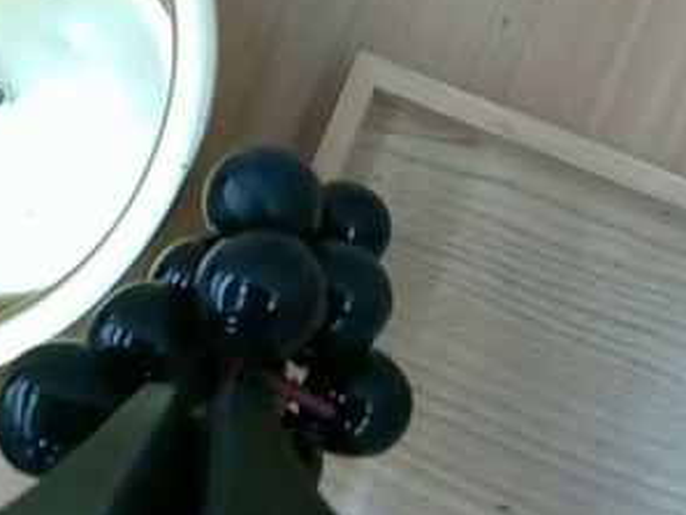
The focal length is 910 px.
Prompt: How far off is pixel x=534, y=177 from whoever took this picture? Give it in metres.
Response: 0.265

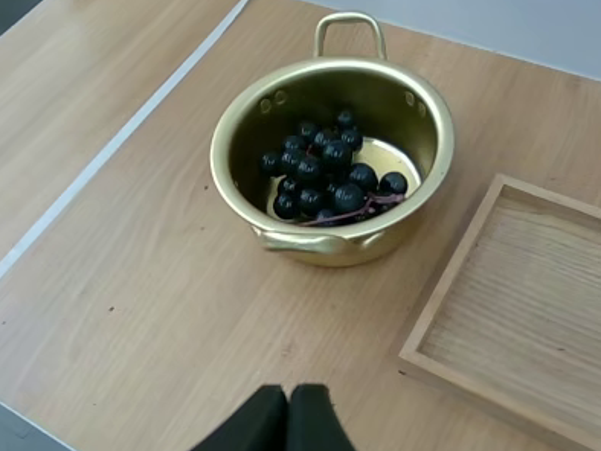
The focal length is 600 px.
Prompt: How far off is pixel x=525, y=357 from whoever took this picture? Give it in metres.
Response: 0.357

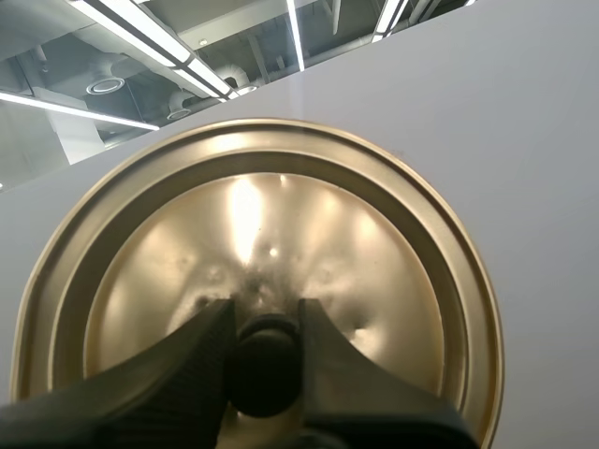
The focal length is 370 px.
Prompt: How far off is pixel x=557, y=394 from whoever took this picture? Give it in metres.
Response: 0.290

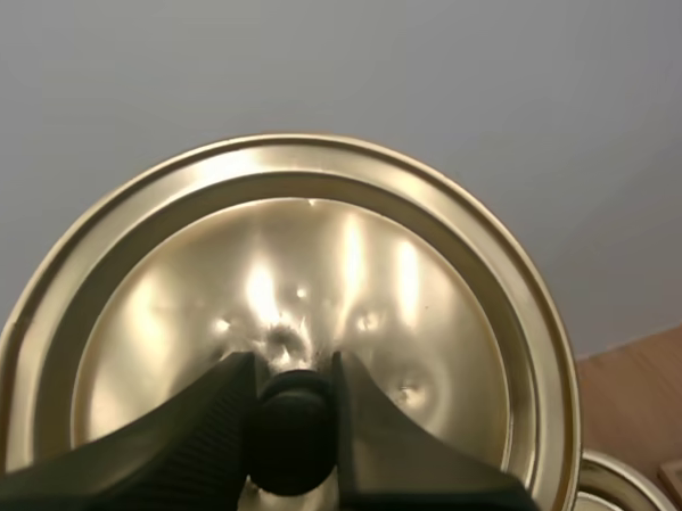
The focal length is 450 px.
Prompt: How far off is the gold lid seen at x=311, y=250 from whoever took this picture? Give it in metres.
Response: 0.144

